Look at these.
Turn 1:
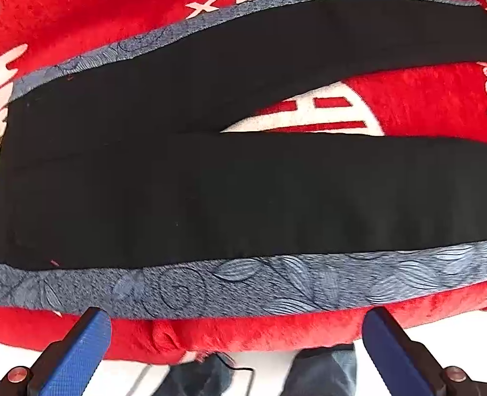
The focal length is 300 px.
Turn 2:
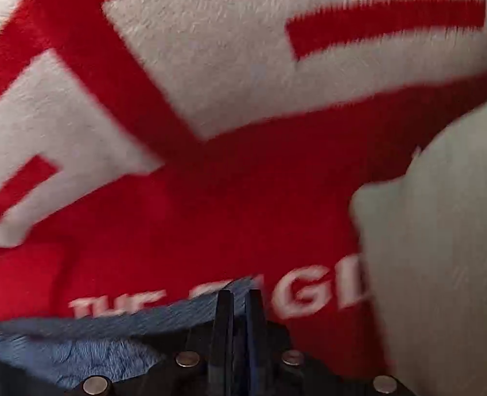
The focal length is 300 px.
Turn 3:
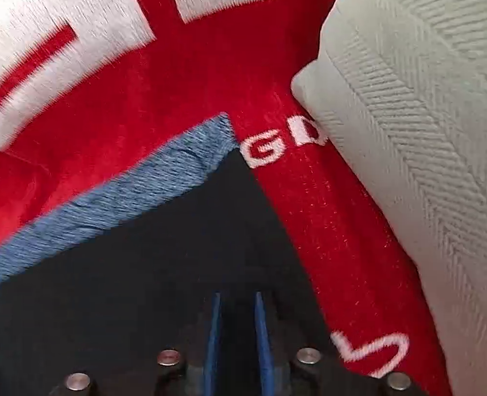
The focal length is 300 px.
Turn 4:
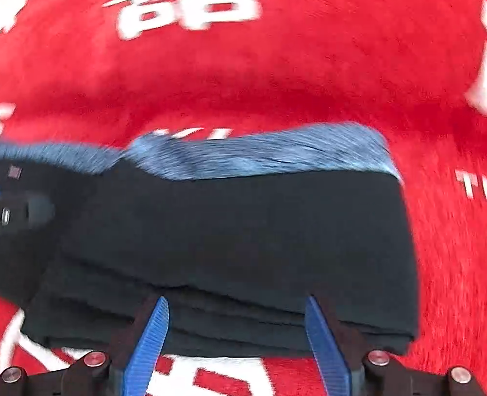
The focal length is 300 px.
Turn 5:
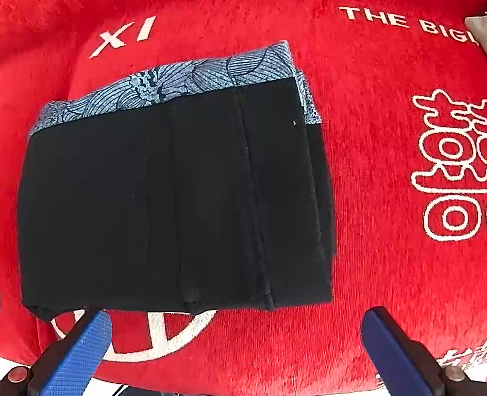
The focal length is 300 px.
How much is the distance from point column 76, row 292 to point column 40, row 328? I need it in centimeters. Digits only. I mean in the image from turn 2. 4.6
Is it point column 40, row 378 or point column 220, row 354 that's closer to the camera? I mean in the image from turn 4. point column 40, row 378
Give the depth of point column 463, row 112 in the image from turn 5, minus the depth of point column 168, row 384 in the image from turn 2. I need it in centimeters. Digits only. 19.2
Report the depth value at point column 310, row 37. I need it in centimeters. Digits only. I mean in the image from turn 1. 31.6
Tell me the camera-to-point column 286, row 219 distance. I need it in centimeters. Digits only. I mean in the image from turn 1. 27.2
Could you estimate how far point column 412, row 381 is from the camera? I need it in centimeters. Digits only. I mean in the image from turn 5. 6.5
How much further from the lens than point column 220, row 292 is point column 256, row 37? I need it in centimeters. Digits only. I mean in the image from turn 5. 11.8
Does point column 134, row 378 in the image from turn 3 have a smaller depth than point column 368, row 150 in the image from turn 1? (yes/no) yes
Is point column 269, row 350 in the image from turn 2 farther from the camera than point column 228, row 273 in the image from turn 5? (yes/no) no
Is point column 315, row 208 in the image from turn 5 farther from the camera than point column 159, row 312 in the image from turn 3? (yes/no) yes
